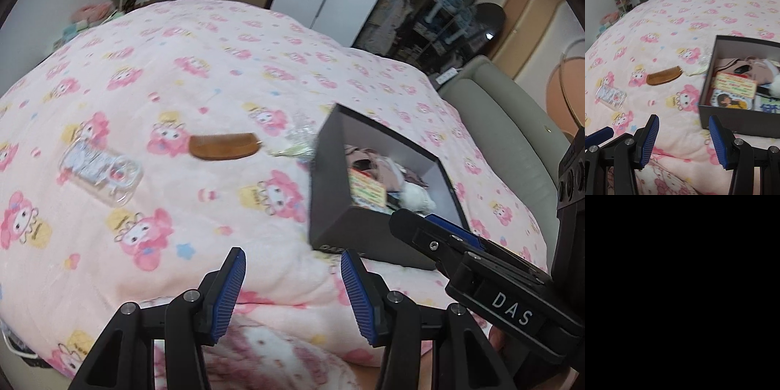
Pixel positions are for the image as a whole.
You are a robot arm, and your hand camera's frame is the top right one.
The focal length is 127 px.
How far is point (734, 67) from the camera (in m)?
0.330
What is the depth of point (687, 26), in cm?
58.0
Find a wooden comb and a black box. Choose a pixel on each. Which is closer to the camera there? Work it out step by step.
Wooden comb: at (664, 77), depth ≈ 40.4 cm
Black box: at (763, 123), depth ≈ 19.2 cm
Compare the depths: 19.2 < 40.4
Closer: black box
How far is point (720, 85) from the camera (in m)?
0.297
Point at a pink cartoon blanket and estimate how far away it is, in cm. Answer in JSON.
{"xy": [705, 12], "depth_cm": 65.8}
